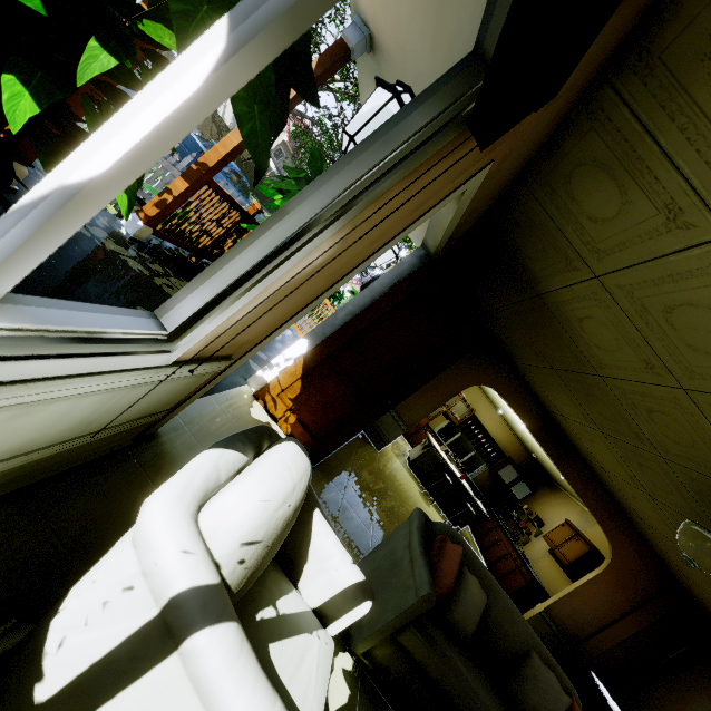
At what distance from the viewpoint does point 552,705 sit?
8.06ft

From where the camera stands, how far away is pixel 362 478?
4692 mm

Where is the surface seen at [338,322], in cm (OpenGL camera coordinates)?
(-17, 31, -339)

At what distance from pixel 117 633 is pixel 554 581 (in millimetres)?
9533

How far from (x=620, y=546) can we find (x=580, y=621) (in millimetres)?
1536

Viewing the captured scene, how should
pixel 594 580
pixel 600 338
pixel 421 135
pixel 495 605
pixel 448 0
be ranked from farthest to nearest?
pixel 594 580
pixel 600 338
pixel 495 605
pixel 448 0
pixel 421 135

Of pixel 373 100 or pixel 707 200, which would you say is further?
pixel 707 200

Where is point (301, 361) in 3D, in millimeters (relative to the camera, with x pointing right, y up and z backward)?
(-511, -57, -3363)

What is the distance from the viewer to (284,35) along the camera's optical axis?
1.64ft

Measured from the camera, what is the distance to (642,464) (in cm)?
404

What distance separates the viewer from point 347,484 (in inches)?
160

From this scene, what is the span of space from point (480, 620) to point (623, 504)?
15.4 feet

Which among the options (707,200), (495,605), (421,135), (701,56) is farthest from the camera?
(495,605)

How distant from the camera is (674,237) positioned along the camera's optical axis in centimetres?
181

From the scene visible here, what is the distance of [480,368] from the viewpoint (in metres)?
6.37

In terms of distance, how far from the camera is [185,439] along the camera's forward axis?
85.3 inches

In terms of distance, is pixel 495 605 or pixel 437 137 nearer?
pixel 437 137

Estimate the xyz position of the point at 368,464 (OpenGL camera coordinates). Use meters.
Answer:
(0.19, -1.64, -5.39)

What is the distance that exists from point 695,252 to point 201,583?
8.01 feet

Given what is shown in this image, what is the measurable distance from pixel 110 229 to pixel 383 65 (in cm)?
282

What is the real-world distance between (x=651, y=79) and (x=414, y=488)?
6.86 meters

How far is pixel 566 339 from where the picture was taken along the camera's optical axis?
3639mm

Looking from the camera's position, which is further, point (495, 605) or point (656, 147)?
point (495, 605)
